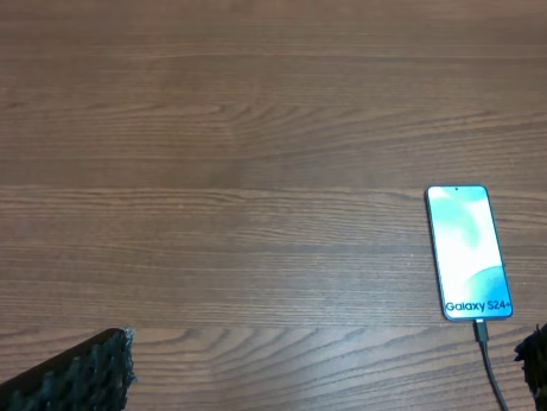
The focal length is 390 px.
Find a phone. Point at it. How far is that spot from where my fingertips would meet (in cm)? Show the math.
Where the fingertips would meet: pixel (313, 351), depth: about 9.5 cm
Phone: pixel (476, 298), depth: about 41.9 cm
Forward = object depth - fingertip depth = 41.9 - 9.5 = 32.4 cm
Right of the fingertips: about 17.4 cm
Down from the fingertips: about 5.8 cm
Total distance = sqrt(forward^2 + right^2 + down^2) = sqrt(32.4^2 + 17.4^2 + 5.8^2) = 37.2 cm
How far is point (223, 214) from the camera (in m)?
0.454
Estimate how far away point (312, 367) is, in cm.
39.4
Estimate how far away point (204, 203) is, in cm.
45.8
